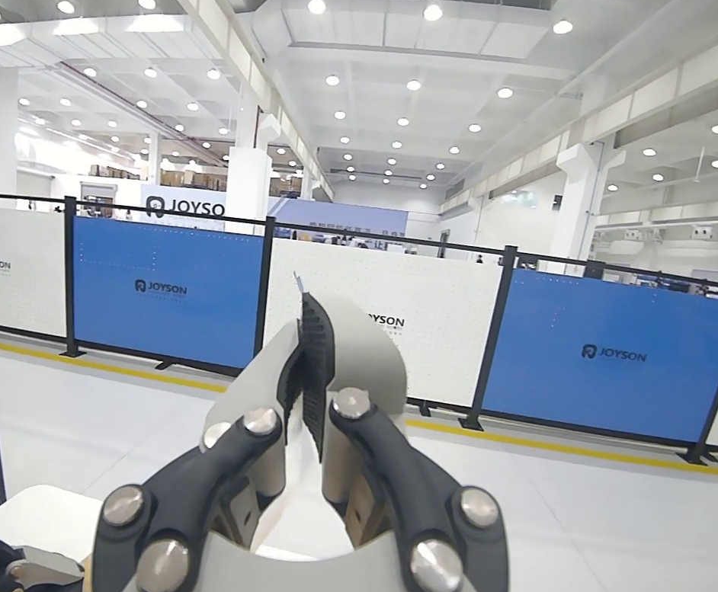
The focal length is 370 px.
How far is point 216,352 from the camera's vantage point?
2.460 meters

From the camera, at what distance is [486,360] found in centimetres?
237.1

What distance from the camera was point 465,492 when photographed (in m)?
0.072

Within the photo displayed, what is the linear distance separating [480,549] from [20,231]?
337.4cm

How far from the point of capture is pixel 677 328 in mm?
2306

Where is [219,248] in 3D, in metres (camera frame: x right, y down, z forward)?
(-0.910, -0.291, 2.307)

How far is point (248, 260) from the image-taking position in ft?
7.578

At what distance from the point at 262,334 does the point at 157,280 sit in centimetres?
81.3

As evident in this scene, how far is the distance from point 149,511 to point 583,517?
218.3cm

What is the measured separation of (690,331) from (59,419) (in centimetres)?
362.2

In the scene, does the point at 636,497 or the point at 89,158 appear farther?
the point at 89,158

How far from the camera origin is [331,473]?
8.9 cm

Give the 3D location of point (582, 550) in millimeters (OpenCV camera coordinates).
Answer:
(893, 1022, 1518)

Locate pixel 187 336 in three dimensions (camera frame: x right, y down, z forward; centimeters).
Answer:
(-119.5, 29.8, 244.9)

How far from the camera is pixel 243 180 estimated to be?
4537 millimetres

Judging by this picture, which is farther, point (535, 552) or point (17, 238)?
point (17, 238)

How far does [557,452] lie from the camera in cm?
226.7

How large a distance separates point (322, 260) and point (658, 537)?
2.086 metres

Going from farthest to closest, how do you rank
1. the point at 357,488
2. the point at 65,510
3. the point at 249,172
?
the point at 249,172, the point at 65,510, the point at 357,488

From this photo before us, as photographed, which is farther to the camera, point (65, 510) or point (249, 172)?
point (249, 172)

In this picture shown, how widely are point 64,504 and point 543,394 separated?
2.473 m

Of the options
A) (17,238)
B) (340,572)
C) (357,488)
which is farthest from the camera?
(17,238)

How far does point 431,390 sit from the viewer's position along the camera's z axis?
2416 millimetres
